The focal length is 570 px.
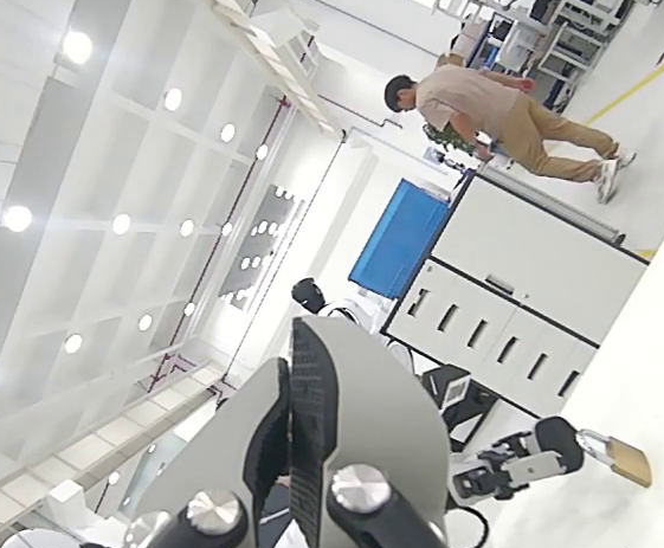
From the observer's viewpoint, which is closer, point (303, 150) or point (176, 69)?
point (176, 69)

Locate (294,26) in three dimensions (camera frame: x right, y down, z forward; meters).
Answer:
(-0.331, -2.332, 5.676)

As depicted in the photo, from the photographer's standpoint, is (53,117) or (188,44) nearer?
(53,117)

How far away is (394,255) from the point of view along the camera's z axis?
8.973 ft

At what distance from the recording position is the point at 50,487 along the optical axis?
5.559 meters

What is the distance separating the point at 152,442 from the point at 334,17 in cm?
509.0

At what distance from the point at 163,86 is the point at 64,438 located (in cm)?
404.8

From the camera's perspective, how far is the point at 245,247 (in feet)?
24.074

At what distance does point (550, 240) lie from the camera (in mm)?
2228

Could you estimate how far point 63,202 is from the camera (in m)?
4.862

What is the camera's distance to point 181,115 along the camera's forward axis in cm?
597.5

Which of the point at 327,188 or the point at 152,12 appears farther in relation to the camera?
the point at 327,188

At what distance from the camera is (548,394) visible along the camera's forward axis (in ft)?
7.068

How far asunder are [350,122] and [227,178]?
1606 millimetres

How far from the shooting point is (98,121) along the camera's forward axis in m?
4.834

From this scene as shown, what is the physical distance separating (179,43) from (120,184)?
138.6 cm

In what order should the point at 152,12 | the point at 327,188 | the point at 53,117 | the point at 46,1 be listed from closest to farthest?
the point at 46,1 → the point at 53,117 → the point at 152,12 → the point at 327,188

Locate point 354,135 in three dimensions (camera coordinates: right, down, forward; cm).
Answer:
(30.9, -165.5, 715.2)

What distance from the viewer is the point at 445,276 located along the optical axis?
2.270m

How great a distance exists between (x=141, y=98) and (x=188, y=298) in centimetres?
281.6

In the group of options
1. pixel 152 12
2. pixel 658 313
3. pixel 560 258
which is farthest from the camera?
pixel 152 12

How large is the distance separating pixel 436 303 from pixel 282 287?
5079mm

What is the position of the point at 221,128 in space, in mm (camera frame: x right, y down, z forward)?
(-1237, -1721, 6836)
